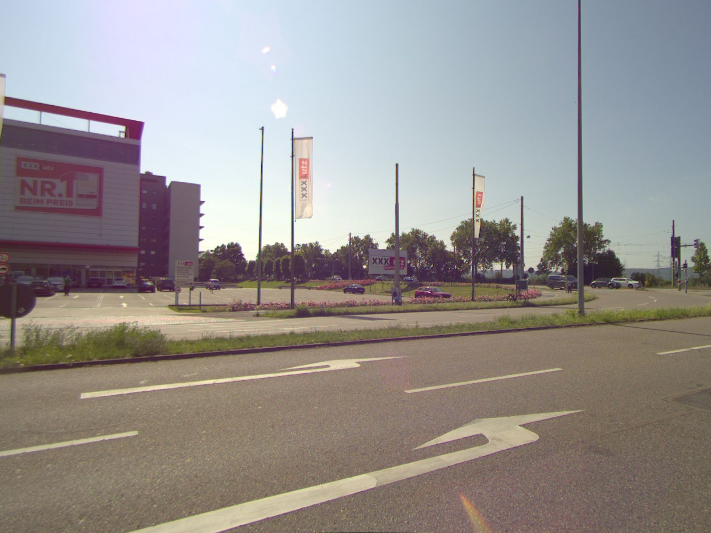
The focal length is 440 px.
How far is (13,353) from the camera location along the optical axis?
22.5 ft

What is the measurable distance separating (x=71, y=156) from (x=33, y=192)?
7.88 m

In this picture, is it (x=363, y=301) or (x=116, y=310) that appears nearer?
(x=116, y=310)

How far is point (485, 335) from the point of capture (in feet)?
33.7

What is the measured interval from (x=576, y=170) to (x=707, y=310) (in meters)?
8.42

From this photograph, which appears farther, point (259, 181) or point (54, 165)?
point (54, 165)

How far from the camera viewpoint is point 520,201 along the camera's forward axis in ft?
190

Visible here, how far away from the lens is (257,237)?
112 ft

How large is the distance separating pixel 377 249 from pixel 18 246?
56.6 m

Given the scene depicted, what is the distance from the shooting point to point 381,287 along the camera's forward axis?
75.6m

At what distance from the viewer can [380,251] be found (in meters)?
77.1

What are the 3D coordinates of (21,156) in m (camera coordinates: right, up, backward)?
(-51.87, 16.53, -69.64)

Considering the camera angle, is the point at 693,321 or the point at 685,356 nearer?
the point at 685,356

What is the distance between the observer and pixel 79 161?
73.2 meters

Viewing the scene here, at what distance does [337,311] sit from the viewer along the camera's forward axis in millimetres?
23766

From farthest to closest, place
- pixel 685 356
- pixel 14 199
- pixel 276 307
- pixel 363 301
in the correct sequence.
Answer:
pixel 14 199 > pixel 363 301 > pixel 276 307 > pixel 685 356

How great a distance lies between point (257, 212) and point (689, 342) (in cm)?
2963

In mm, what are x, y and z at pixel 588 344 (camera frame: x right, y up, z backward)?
(4888, -1581, -9026)

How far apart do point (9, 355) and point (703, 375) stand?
10338 millimetres

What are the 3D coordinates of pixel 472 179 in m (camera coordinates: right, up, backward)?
(9.81, 7.03, -36.37)

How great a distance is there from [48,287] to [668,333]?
4632 cm

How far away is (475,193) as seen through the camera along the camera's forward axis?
36571 millimetres

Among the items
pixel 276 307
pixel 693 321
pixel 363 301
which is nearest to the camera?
pixel 693 321
